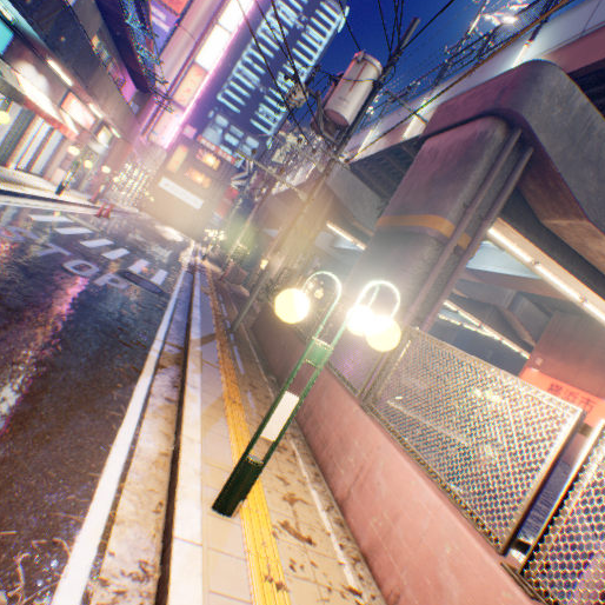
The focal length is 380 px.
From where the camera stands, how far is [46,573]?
2.32 metres

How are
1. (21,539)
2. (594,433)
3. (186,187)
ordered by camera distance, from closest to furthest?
1. (21,539)
2. (594,433)
3. (186,187)

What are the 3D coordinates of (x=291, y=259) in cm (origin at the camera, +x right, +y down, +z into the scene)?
(-69, -266, 2256)

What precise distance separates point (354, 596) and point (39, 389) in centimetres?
348

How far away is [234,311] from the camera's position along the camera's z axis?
13493 millimetres

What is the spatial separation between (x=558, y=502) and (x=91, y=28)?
19442mm

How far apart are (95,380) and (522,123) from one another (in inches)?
388

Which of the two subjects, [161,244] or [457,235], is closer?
[457,235]

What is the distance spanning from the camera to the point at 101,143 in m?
20.5

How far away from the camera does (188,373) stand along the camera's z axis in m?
5.76

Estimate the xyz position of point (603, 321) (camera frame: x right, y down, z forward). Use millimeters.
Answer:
(10726, 637, 13725)

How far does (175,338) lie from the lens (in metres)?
7.64

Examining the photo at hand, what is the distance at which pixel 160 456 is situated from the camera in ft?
12.8

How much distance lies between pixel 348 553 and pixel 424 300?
6.50 metres

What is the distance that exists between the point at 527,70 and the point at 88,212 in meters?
18.4

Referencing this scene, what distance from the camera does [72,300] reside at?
252 inches

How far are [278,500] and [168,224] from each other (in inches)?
1998

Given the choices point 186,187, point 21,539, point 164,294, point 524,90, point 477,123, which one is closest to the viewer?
point 21,539

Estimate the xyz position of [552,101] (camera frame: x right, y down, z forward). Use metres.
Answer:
(5.74, -4.63, 8.42)

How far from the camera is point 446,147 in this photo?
32.9 ft

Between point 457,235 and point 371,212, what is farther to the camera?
point 371,212

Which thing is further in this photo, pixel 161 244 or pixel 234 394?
pixel 161 244

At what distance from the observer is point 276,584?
9.75 feet
